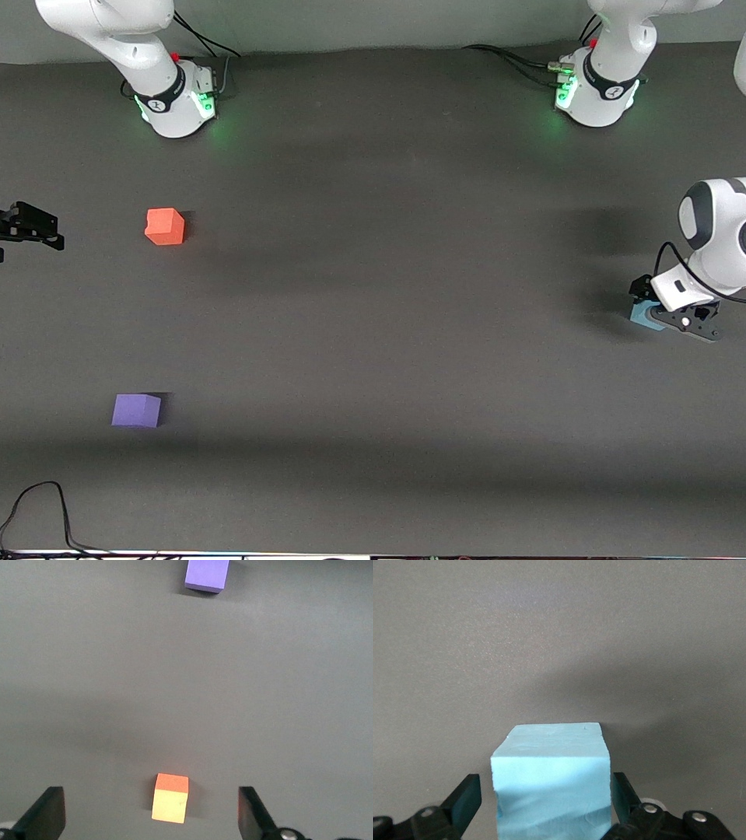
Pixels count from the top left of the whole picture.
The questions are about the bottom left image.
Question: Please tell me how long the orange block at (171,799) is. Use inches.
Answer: 3.4 in end to end.

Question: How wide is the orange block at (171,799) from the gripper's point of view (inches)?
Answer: Maybe 2.4 in.

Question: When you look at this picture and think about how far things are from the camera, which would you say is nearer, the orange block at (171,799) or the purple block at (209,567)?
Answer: The purple block is closer.

